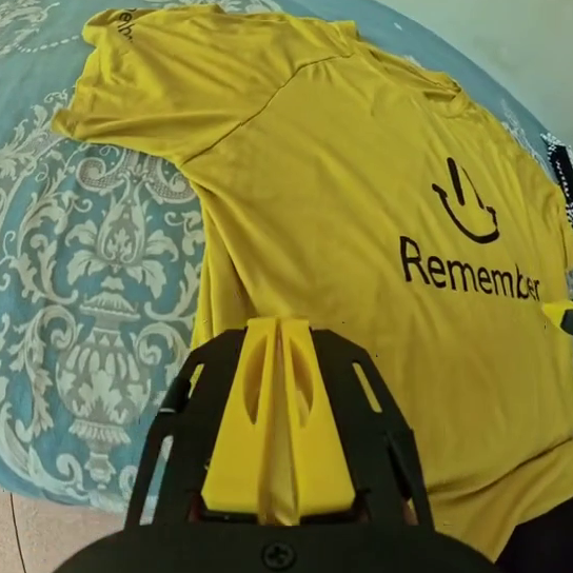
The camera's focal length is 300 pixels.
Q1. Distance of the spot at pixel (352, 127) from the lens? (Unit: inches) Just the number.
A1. 16.3

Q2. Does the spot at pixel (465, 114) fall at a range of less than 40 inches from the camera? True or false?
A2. true

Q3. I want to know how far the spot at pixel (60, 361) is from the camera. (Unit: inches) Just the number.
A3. 8.4

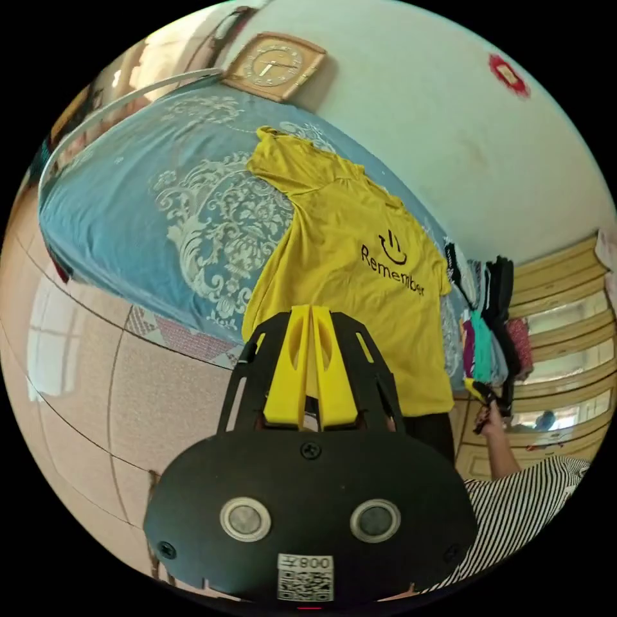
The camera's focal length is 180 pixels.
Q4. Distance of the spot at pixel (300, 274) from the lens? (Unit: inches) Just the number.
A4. 16.1

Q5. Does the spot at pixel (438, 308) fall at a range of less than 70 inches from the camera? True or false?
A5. true

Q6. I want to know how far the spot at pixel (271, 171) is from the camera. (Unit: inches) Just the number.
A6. 16.6

